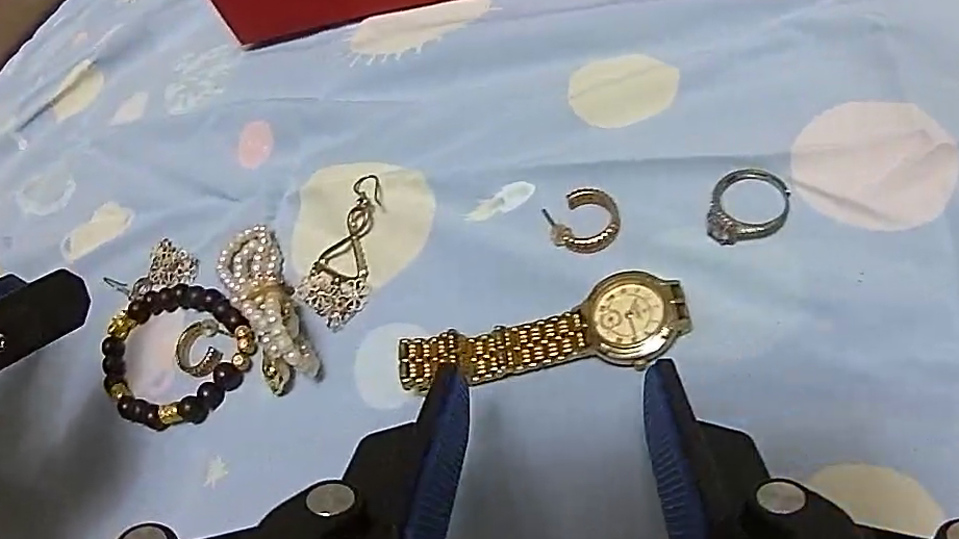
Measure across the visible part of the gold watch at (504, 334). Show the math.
Physical span: about 7.2 cm
Edge pixels: (397, 347), (689, 312)
Apparent span = sqrt((689 - 397)^2 + (347 - 312)^2) = 294 px
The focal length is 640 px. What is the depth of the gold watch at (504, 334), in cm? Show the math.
Distance from the camera = focal length * physical span / apparent span = 640 * 7.2 / 294 = 15.7 cm
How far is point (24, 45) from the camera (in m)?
0.441
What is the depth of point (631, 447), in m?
0.131
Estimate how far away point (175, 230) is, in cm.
21.2
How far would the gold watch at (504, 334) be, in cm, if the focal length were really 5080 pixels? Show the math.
Distance from the camera = focal length * physical span / apparent span = 5080 * 7.2 / 294 = 124.4 cm
